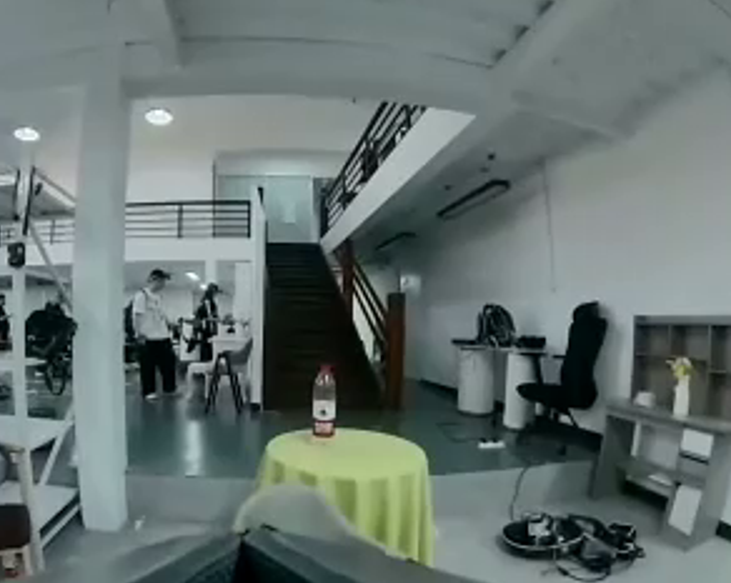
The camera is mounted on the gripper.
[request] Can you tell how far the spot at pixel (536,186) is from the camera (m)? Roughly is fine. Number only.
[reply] 3.9
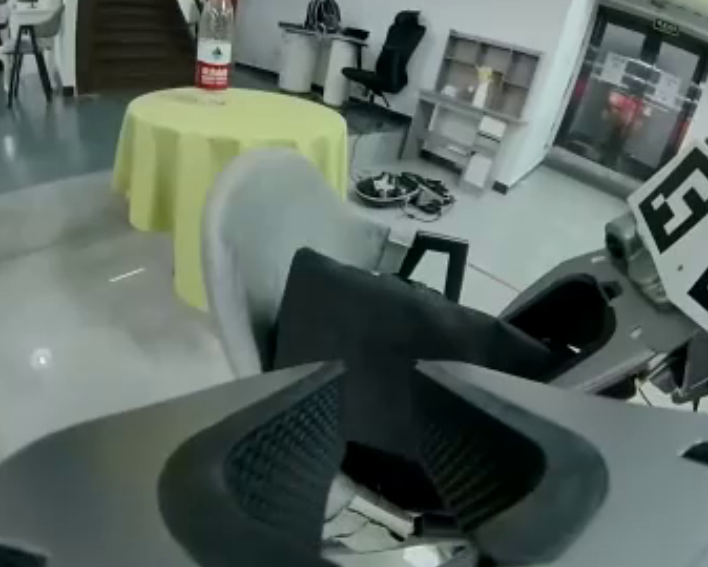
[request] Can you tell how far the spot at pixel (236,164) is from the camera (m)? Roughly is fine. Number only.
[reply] 0.3
